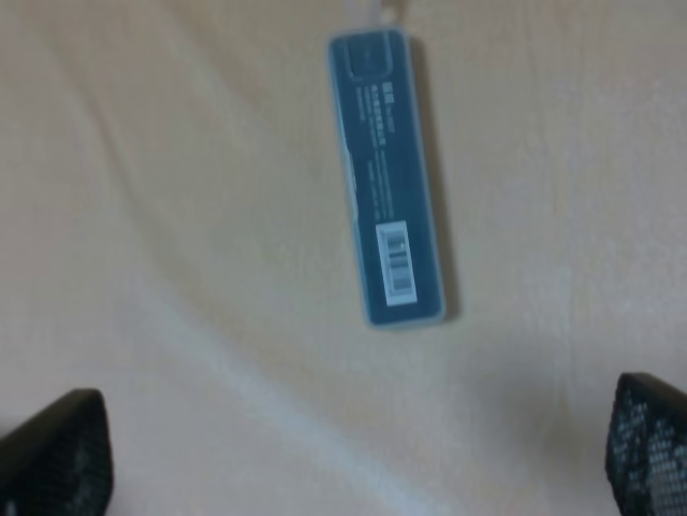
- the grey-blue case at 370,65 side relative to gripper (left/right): Right
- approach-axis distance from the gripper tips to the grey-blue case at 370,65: 18 centimetres
